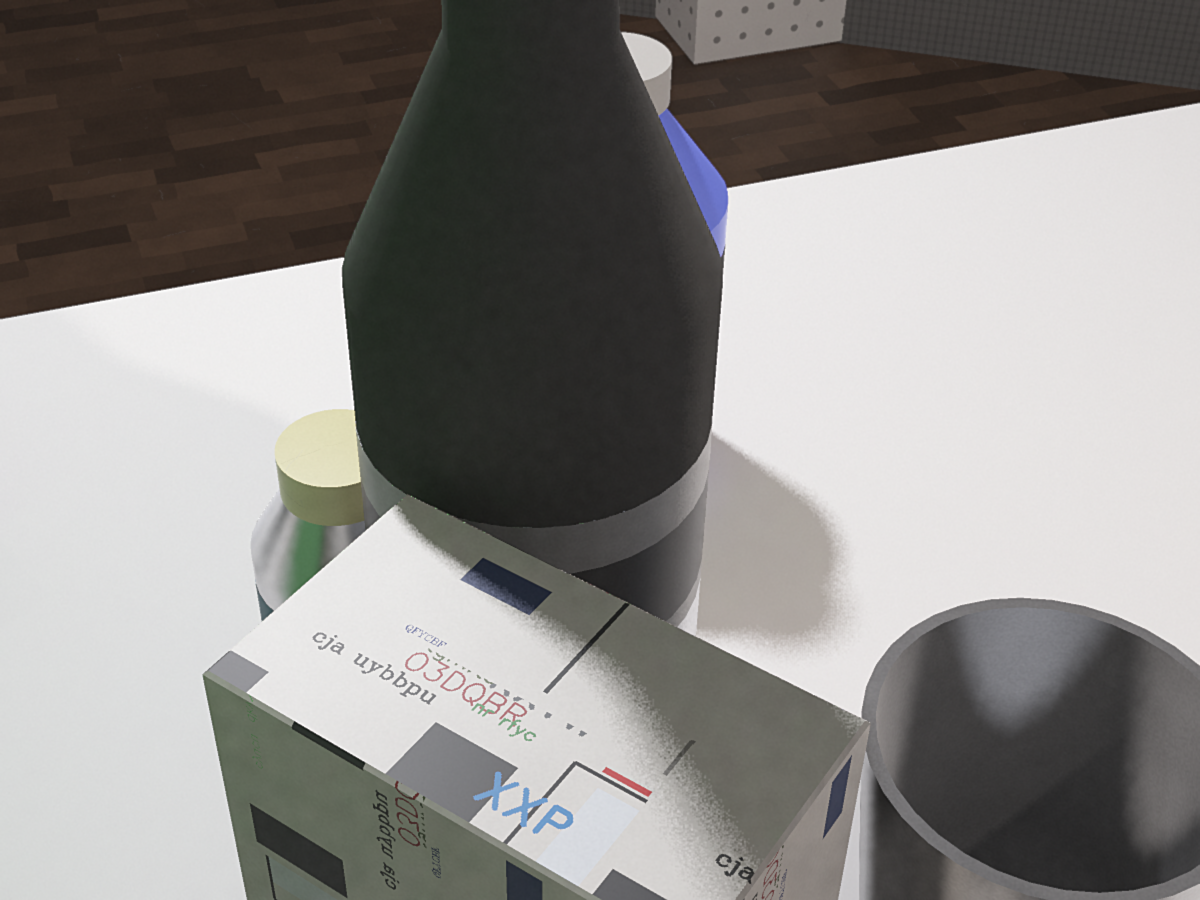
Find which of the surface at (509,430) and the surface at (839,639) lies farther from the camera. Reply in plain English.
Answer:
I think the surface at (839,639).
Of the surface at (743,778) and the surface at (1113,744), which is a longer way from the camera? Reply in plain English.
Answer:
The surface at (1113,744) is the farther one.
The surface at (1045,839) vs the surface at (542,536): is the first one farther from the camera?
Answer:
yes
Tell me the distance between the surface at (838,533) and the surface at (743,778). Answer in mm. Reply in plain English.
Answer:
The distance is about 281 mm.
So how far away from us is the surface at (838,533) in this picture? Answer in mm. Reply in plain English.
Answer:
Estimated at 557 mm.
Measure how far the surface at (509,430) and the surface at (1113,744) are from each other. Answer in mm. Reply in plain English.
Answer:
My estimate is 165 mm.
